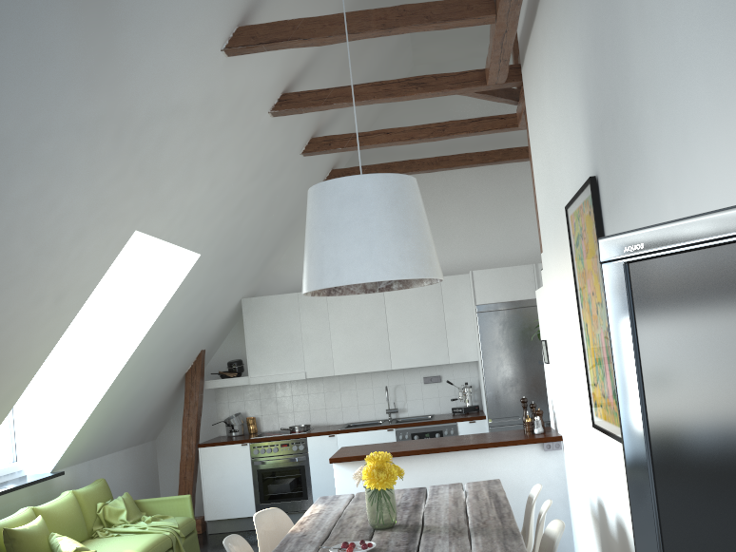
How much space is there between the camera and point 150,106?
4.68 meters

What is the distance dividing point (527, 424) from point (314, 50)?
3212 millimetres

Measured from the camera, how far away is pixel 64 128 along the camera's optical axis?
13.3ft

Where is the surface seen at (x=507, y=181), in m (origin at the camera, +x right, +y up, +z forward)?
(1.52, 1.03, 9.20)

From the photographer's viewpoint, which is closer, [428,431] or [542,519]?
[542,519]

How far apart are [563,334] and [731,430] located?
462 cm

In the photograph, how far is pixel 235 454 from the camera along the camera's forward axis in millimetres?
8482

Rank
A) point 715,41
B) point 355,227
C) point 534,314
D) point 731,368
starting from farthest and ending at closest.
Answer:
point 534,314 → point 355,227 → point 715,41 → point 731,368

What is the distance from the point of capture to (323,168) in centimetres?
867

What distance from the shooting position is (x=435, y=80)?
620cm

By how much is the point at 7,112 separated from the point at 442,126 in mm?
4518

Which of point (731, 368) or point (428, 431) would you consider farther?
point (428, 431)

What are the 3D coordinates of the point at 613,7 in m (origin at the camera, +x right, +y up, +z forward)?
(0.90, 0.98, 3.09)

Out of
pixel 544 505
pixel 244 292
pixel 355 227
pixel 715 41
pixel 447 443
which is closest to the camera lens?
pixel 715 41

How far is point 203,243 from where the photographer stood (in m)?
6.79

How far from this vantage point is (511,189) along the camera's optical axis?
9.19m

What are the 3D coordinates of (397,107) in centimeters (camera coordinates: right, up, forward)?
(33, 186, 938)

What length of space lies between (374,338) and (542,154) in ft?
12.3

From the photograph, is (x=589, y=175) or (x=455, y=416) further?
(x=455, y=416)

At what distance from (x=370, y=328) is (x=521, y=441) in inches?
120

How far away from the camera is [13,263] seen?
4403 millimetres

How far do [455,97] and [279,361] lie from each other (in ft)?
11.4

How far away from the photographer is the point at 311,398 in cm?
920
